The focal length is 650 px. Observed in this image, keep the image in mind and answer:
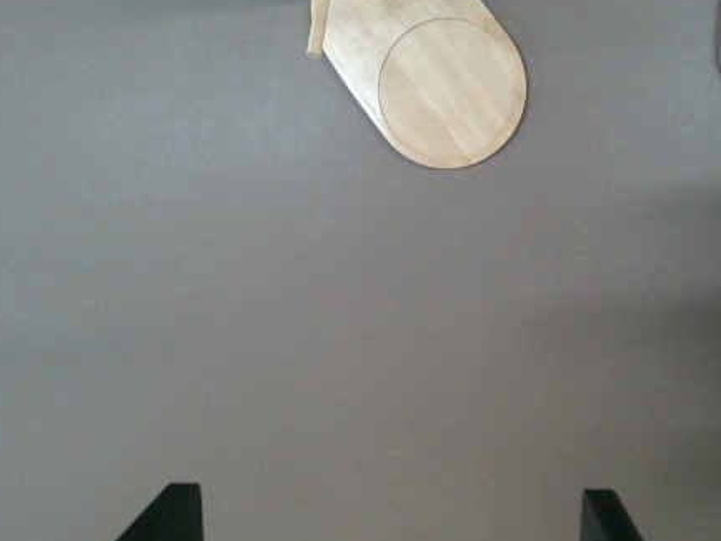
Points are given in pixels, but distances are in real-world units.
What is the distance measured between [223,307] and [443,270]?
213mm

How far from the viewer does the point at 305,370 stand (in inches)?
24.89

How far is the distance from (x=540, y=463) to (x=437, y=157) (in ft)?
1.021

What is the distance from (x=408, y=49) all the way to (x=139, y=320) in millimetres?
361

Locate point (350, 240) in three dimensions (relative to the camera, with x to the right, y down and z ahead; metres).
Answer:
(-0.008, -0.028, 0.604)

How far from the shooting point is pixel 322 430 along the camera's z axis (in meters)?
0.641

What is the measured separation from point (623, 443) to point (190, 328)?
0.433m

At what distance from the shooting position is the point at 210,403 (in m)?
0.653

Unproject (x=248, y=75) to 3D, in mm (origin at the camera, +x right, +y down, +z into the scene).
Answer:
(-98, -174, 593)

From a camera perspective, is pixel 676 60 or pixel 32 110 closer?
pixel 676 60

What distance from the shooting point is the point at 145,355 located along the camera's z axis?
65.4 centimetres

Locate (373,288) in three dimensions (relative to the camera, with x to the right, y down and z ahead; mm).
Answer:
(14, 17, 608)

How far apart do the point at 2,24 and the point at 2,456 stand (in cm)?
42.2

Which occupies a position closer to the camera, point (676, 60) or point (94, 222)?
point (676, 60)

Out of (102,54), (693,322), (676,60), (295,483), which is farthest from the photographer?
(295,483)

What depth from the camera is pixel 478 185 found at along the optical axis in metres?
0.578

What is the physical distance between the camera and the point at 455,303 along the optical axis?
1.965ft

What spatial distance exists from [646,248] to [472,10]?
0.261 meters

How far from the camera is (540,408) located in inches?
23.75

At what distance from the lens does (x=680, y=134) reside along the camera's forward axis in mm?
542

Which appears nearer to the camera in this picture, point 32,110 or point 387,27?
point 387,27

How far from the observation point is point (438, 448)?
2.054 ft

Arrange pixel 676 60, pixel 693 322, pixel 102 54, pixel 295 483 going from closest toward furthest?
pixel 676 60, pixel 693 322, pixel 102 54, pixel 295 483
